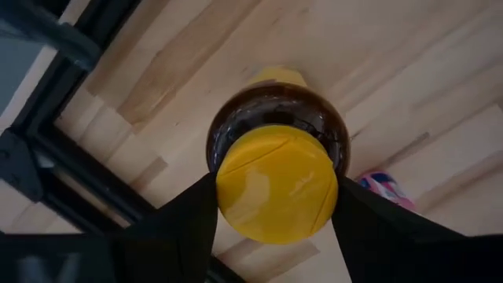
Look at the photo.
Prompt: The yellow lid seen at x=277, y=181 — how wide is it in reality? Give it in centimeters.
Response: Approximately 4.2 cm.

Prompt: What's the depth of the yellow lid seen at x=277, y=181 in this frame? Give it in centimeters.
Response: Approximately 8.8 cm.

